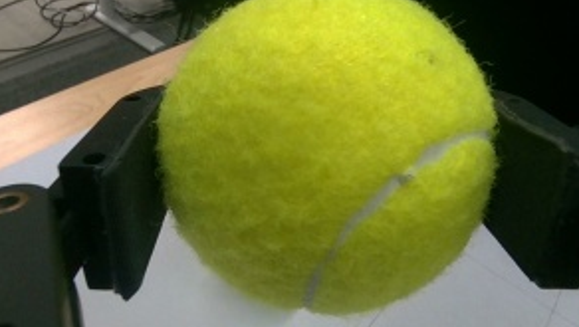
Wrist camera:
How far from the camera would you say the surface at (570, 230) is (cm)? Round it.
8
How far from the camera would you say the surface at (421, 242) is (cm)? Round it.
6
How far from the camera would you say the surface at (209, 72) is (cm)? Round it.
6
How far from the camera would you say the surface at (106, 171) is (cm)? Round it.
7
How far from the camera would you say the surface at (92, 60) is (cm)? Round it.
173
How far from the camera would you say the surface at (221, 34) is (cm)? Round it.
6
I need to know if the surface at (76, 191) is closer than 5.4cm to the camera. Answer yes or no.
no
